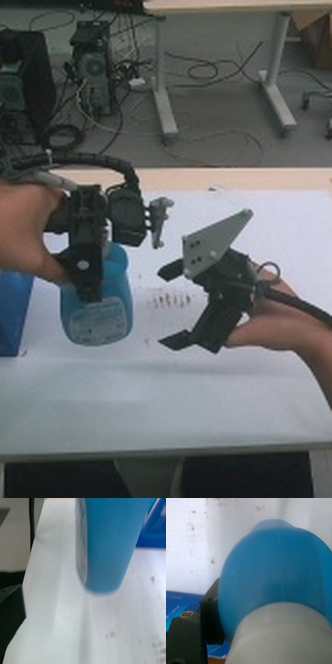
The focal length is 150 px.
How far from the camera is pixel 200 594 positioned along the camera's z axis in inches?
14.38

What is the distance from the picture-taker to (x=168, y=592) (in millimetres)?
370

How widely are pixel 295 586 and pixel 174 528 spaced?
0.318 m

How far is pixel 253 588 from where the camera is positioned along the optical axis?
70 millimetres

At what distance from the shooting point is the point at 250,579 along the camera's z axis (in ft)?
0.234

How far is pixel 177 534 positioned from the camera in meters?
0.316

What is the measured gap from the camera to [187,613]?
7.6 centimetres

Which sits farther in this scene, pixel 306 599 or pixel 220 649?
pixel 220 649

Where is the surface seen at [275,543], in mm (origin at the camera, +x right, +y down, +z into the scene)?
(13, -18, 73)

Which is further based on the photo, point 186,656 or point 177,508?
point 177,508

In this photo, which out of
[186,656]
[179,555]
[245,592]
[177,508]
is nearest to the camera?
[186,656]

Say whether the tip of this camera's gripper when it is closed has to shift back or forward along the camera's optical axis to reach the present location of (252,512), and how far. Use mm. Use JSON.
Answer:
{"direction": "forward", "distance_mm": 164}

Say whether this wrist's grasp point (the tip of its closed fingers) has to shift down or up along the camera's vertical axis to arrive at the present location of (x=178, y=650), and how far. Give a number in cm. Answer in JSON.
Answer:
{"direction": "down", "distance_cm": 1.8}

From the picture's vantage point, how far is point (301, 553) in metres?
0.071

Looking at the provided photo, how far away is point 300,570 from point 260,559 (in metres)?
0.019

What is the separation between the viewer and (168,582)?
14.47 inches

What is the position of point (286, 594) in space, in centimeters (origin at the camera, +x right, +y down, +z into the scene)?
(1.7, 0.6, 6.8)

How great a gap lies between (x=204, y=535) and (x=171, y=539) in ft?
0.245

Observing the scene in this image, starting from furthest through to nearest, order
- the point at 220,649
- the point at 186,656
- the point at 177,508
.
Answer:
the point at 177,508 > the point at 220,649 > the point at 186,656

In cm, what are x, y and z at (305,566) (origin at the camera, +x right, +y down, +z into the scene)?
(2.7, -0.7, 7.0)

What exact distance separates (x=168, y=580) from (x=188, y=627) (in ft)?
1.123

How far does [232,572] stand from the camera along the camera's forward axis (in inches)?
2.99

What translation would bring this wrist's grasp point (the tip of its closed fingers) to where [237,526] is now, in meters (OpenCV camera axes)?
(-0.040, -0.111, 0.179)

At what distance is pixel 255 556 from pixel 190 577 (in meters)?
0.310

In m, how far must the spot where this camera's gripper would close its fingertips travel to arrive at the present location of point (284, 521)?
0.204

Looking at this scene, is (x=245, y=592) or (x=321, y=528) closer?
(x=245, y=592)

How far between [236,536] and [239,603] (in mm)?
247
